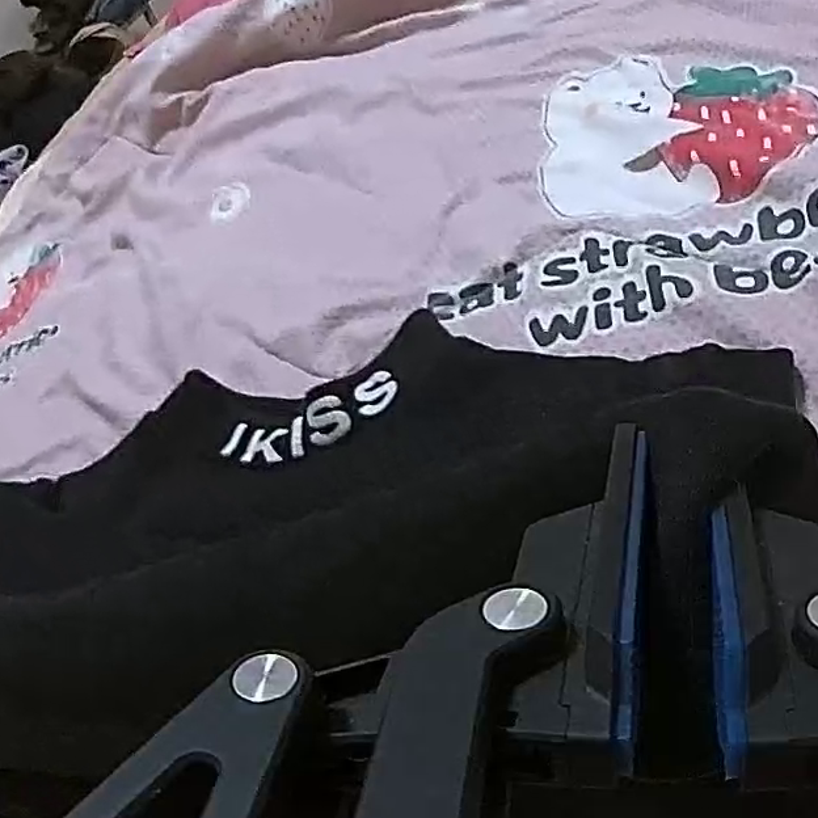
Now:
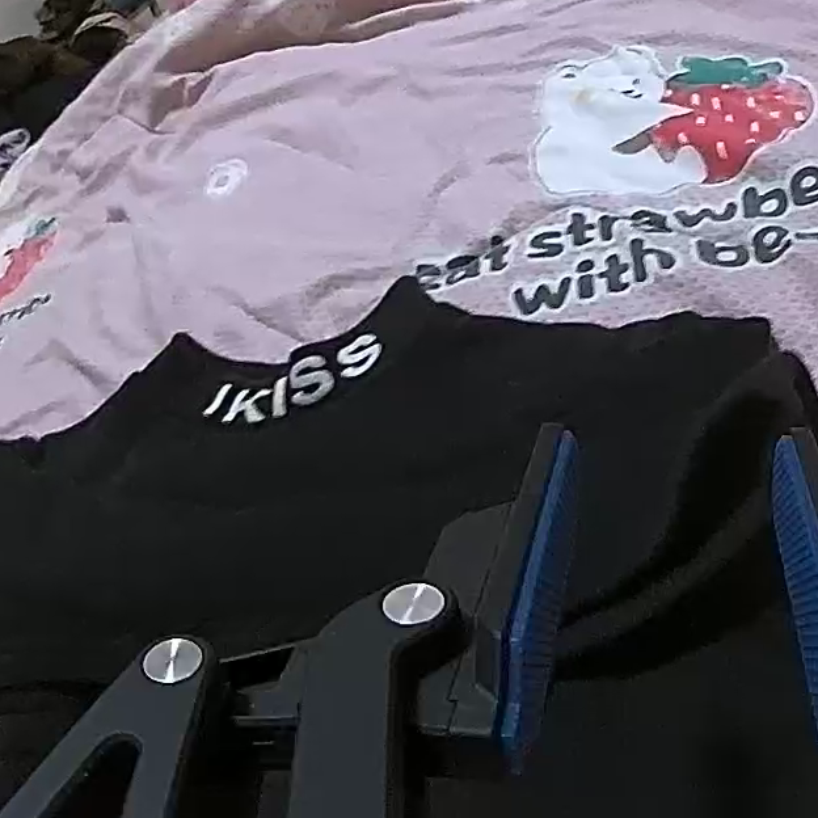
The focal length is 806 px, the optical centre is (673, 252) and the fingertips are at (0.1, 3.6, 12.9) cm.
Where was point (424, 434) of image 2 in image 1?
[445, 474]
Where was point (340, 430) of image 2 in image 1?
[360, 470]
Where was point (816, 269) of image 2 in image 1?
out of view
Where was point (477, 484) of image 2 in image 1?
[504, 528]
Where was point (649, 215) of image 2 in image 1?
[664, 239]
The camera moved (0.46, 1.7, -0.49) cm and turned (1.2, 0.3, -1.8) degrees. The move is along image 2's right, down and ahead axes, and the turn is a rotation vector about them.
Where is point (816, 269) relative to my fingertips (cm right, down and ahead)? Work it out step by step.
Match in image 1: out of view, so can't triangulate
Depth by eye ≈ 28.7 cm
Right of the camera = (x - centre x) × depth / focal length = (816 - 673) × 28.7 / 806 = 5.1 cm
Down from the camera = (y - centre y) × depth / focal length = (269 - 252) × 28.7 / 806 = 0.6 cm
Offset = (right, down, depth) - fingertips = (5.1, 0.6, 28.7) - (0.1, 3.6, 12.9) = (5.0, -3.0, 15.8) cm
Would closing now pinch that exact spot? no
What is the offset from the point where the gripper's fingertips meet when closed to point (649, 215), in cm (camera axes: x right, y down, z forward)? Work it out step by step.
Match in image 1: (664, 239)
Lens distortion: small
With the camera's turn undone = (664, 239) rotated by (-1.2, -0.3, 1.8) degrees = (660, 256)
Parallax in y = 256 - 215 = 41 px
Pixels from centre = 256 - 252 = 4 px
Depth = (focal length × move down - pixels from centre × move ahead) / parallax = (806 × 1.7 - 4 × (-0.49)) / 41 = (1370.2 - (-1.96)) / 41 = 1372.16 / 41 = 33.5 cm
Right of the camera = (x - centre x) × depth / focal length = (649 - 673) × 33.5 / 806 = -1.0 cm
Down from the camera = (y - centre y) × depth / focal length = (215 - 252) × 33.5 / 806 = -1.5 cm
Offset = (right, down, depth) - fingertips = (-1.0, -1.5, 33.5) - (0.1, 3.6, 12.9) = (-1.1, -5.1, 20.6) cm
Would closing now pinch that exact spot? no
